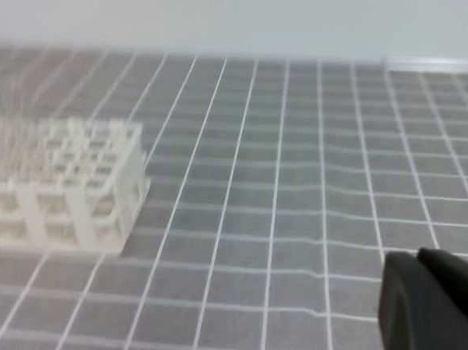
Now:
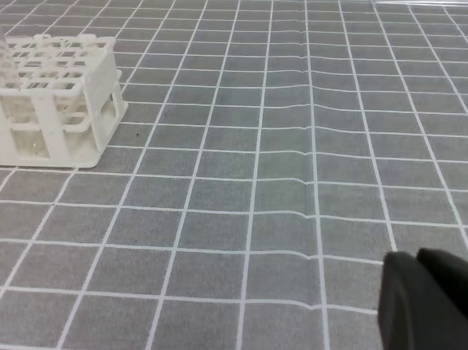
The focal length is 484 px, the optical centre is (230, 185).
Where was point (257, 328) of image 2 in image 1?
out of view
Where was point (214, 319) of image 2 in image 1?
out of view
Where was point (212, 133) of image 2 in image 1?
[229, 218]
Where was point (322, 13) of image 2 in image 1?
[334, 78]
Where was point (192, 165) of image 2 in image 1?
[210, 254]
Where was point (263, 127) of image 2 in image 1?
[276, 211]
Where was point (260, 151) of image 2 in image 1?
[274, 239]
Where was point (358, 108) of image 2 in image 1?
[368, 193]
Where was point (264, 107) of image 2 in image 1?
[278, 188]
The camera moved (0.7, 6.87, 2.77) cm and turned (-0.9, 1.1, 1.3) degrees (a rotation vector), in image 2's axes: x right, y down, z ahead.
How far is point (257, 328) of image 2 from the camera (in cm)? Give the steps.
Same point in image 1: out of view, so can't triangulate
Depth by eye: about 26.6 cm
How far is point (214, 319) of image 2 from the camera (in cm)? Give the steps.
Same point in image 1: out of view, so can't triangulate
Depth by eye: about 27.2 cm
